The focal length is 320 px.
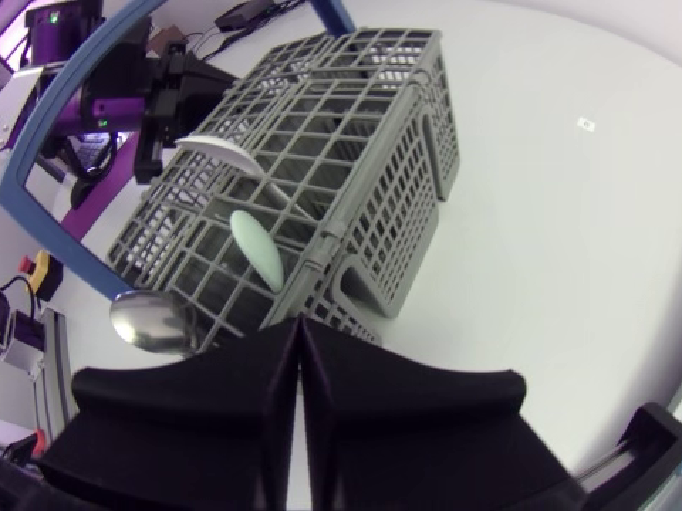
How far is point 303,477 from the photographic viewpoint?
6.91 inches

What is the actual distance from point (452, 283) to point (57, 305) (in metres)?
0.625

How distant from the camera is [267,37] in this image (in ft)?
2.025

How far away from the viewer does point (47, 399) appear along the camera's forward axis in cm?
24.8

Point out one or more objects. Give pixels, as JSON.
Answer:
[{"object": "green spoon", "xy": [256, 244]}, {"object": "white spoon", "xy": [222, 151]}, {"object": "metal spoon", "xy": [154, 320]}]

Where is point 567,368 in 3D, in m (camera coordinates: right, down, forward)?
(0.140, 0.069, 0.152)

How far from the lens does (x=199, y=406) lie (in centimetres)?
3.7

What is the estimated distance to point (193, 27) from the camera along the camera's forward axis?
133.1cm

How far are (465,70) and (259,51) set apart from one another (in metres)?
0.475

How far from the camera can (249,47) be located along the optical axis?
24.68 inches

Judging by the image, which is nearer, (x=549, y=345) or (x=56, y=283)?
(x=549, y=345)

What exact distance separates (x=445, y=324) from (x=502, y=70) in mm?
290

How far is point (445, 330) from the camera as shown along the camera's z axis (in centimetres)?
19.6

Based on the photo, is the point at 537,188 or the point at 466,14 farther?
the point at 466,14

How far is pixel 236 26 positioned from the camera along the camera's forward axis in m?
0.765

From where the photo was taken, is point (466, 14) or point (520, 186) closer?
point (520, 186)

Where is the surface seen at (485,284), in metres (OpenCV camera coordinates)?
(0.096, 0.020, 0.200)

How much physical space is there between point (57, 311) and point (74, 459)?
1.977 feet
